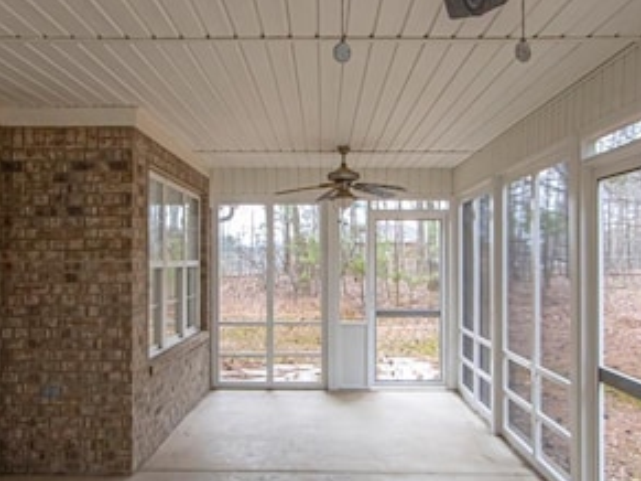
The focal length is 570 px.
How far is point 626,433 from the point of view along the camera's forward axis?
297 centimetres

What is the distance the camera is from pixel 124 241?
4039 mm

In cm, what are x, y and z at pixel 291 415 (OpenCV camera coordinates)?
(-28, 172, 558)

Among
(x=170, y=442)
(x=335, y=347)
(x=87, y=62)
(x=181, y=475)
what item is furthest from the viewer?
(x=335, y=347)

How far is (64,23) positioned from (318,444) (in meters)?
3.59

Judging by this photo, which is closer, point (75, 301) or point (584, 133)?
point (584, 133)

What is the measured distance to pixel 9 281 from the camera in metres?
4.02

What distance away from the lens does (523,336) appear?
4.46 m

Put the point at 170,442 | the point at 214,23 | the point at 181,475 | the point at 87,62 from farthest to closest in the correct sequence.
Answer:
the point at 170,442
the point at 181,475
the point at 87,62
the point at 214,23

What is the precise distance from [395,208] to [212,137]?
101 inches

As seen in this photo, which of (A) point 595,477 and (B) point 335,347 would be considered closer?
(A) point 595,477

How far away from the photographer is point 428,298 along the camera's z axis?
6813 millimetres

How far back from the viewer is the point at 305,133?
194 inches

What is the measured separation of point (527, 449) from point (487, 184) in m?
2.28

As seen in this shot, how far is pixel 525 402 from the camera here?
14.5 ft

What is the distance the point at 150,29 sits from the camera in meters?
2.65

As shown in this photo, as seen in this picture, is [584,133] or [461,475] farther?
[461,475]

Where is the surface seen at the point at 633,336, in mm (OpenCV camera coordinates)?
(1592, 491, 2918)

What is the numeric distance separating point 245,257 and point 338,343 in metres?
1.49

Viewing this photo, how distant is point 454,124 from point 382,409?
2.97 metres

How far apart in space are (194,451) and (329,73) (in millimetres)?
3077

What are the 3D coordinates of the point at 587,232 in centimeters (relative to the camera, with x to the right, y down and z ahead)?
(152, -4, 328)

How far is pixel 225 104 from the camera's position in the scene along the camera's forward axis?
157 inches
